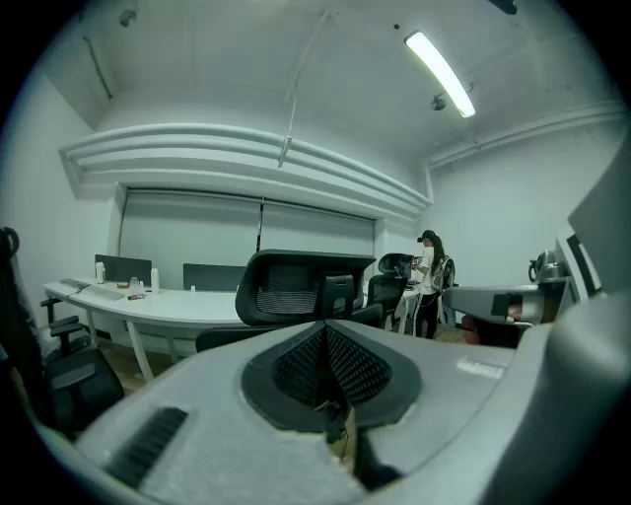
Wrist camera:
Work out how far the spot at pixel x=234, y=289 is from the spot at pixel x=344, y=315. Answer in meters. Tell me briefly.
That's roughly 1.31 meters.

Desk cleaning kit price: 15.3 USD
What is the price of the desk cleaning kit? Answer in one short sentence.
The desk cleaning kit costs 15.3 USD.

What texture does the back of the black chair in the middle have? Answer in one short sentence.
Its back has a mesh texture.

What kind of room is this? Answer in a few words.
An office with white walls

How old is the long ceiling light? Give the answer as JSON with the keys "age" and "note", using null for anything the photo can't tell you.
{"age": null, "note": "The photo can't show how old the ceiling light is."}

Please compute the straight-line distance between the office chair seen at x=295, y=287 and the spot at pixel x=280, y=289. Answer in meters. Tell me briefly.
Roughly 0.03 meters.

